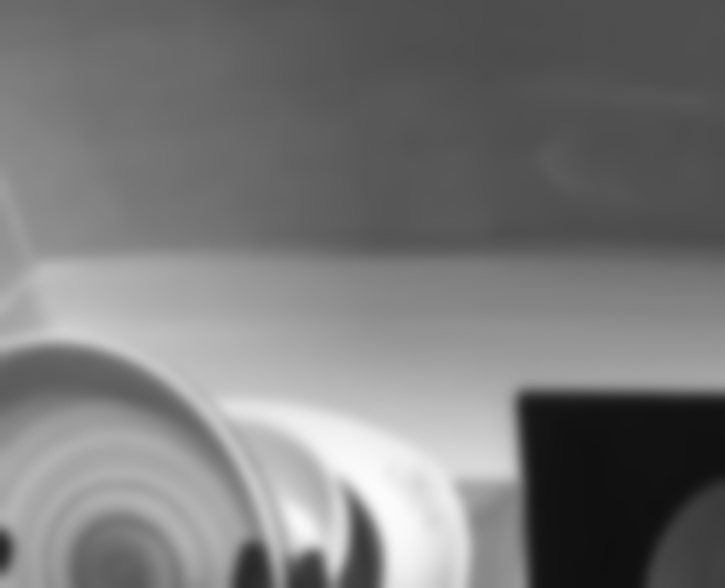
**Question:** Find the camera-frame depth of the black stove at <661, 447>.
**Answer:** about 0.364 meters

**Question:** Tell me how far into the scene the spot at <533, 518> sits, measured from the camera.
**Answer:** about 0.330 meters

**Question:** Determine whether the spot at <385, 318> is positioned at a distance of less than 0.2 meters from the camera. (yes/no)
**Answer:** no

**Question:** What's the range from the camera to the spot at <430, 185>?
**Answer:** about 0.449 meters

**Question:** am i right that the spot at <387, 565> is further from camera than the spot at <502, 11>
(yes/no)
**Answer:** no

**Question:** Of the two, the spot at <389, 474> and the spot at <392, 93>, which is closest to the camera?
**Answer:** the spot at <389, 474>

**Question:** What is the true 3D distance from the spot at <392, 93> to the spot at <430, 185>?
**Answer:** about 0.066 meters

